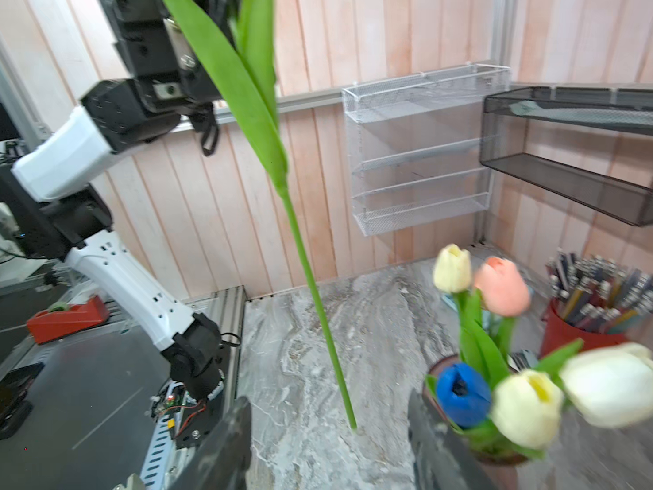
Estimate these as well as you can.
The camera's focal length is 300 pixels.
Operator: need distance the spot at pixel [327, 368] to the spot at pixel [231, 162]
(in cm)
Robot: Estimated: 49.2cm.
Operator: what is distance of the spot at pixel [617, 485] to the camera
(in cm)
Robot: 35.9cm or so.
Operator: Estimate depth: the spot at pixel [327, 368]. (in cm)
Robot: Around 57.9cm.
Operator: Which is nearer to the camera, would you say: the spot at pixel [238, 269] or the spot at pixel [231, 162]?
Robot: Going with the spot at pixel [231, 162].
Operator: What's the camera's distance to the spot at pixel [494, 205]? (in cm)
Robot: Estimated at 82.8cm.
